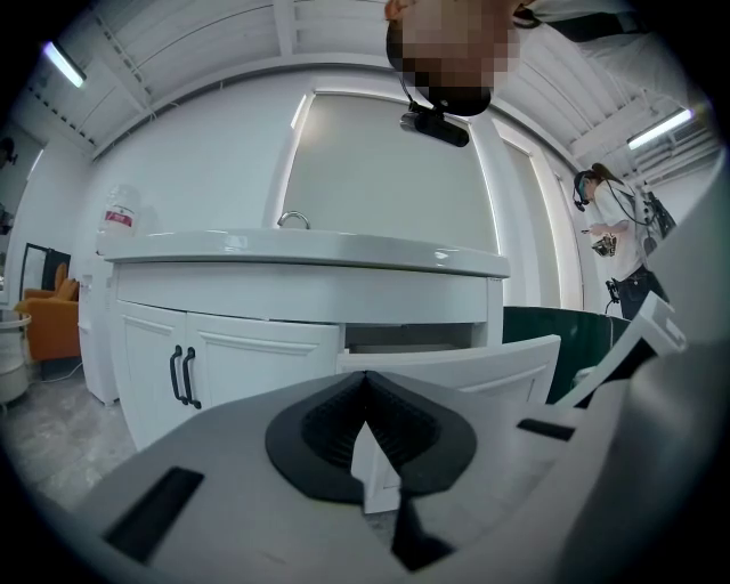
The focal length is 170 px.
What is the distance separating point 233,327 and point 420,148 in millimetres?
1536

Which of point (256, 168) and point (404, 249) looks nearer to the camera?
point (404, 249)

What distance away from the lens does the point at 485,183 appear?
111.1cm

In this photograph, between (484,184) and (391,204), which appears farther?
(484,184)

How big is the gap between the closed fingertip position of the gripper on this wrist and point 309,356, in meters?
0.172

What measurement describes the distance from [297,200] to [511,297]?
5.025ft

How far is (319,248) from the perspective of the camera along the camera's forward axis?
243 mm

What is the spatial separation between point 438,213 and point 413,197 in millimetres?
195

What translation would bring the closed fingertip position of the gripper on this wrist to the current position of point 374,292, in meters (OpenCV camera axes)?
(0.012, -0.049, 0.156)

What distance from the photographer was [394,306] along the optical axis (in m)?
0.269

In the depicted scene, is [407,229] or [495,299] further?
[407,229]

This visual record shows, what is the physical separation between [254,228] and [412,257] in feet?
0.820

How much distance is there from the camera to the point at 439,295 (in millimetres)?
280

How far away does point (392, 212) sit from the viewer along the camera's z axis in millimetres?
975

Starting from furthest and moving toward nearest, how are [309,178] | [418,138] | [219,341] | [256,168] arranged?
[418,138], [309,178], [256,168], [219,341]

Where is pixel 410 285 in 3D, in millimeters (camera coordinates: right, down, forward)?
(78, -7, 274)

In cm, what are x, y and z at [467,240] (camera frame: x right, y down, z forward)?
(70.8, -33.6, 103.1)

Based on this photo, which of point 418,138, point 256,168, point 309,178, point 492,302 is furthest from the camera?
point 418,138

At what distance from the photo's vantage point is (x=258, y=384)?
234mm

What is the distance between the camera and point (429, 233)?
3.266 ft

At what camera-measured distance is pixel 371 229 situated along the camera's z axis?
3.114 ft

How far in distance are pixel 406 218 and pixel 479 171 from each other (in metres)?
0.928

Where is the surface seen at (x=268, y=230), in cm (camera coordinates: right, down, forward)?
(-14.0, -8.8, 23.2)

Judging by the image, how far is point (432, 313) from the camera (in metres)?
0.276

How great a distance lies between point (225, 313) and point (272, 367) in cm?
11.7

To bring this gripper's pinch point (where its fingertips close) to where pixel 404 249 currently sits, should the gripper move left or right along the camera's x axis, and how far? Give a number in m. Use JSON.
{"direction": "right", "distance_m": 0.059}

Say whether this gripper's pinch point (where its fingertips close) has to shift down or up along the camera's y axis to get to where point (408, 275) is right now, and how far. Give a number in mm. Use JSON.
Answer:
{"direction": "up", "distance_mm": 77}
